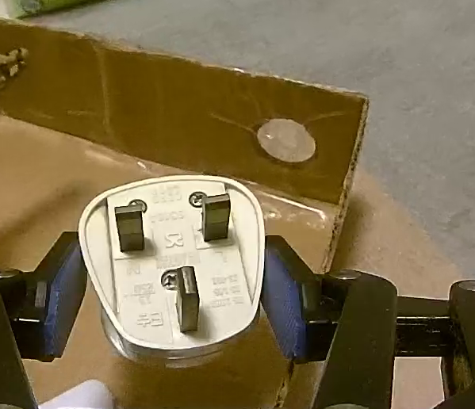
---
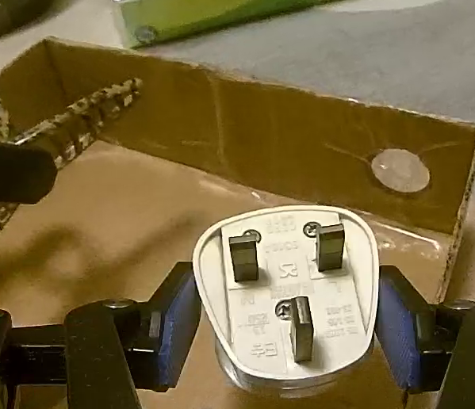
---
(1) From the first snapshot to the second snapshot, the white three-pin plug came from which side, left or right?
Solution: left
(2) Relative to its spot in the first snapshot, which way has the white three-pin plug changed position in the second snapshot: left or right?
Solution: right
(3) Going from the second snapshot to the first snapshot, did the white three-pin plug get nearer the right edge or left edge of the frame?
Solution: left edge
